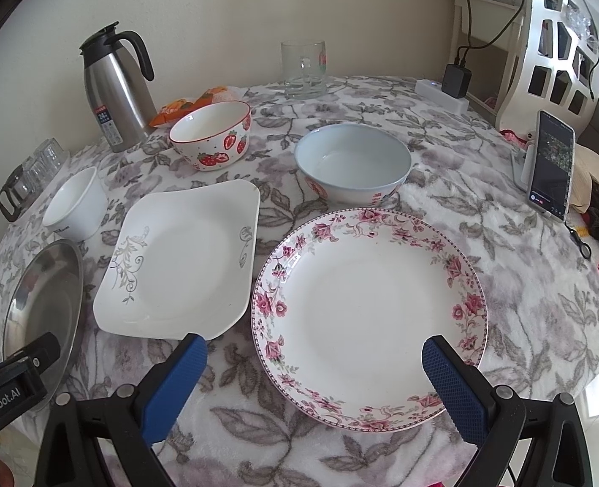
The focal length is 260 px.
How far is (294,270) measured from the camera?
0.704 feet

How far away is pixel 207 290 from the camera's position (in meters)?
0.22

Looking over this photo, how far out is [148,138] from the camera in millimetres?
436

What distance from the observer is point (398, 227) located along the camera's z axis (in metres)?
0.22

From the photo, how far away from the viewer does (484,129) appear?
365 millimetres

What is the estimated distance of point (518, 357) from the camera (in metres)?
0.15

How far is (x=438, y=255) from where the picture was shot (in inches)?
8.07

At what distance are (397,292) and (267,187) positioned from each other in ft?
0.60

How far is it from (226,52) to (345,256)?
1.848ft

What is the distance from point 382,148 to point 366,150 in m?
0.02

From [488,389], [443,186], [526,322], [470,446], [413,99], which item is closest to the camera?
[488,389]

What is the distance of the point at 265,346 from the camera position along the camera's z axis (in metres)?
0.17

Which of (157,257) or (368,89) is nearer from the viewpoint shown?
(157,257)

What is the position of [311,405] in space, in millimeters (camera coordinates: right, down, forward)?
(6, 102, 141)

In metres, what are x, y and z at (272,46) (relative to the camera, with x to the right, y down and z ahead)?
(-0.069, -0.462, 0.477)

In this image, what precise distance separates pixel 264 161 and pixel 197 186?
94 millimetres

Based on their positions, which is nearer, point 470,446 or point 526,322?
point 470,446

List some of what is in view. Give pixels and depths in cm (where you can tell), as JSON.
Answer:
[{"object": "strawberry bowl", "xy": [213, 135]}, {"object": "table", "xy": [456, 224], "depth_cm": 24.0}, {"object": "square white plate", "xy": [181, 266], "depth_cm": 23.6}, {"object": "rose-pattern plate", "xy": [369, 317], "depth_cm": 19.3}, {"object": "pale blue bowl", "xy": [352, 165], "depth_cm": 27.0}]
